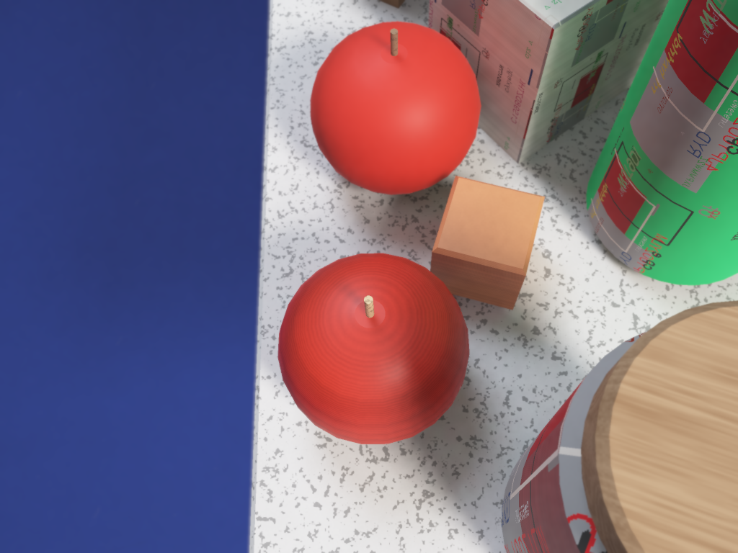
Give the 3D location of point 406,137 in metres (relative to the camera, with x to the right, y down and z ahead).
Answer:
(0.013, -0.048, 0.235)

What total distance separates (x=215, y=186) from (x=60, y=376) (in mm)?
390

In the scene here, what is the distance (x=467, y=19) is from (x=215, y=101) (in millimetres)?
1062

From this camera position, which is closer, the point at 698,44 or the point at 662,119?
the point at 698,44

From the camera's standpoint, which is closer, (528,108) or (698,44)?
(698,44)

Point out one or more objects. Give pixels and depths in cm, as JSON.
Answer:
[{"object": "cube", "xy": [486, 241], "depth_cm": 23.4}]

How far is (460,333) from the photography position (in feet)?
0.685

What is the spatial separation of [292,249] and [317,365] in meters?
0.085

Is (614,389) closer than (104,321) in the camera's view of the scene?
Yes

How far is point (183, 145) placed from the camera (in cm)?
120.4

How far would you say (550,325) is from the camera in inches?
10.00

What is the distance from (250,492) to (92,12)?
1.000m

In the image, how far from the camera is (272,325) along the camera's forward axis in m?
0.259

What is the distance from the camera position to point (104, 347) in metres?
1.044

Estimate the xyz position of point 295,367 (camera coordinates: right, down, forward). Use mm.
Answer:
(-22, 27, 203)

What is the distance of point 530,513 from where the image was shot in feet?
0.563

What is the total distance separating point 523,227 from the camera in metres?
0.235

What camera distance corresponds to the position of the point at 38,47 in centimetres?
132.0
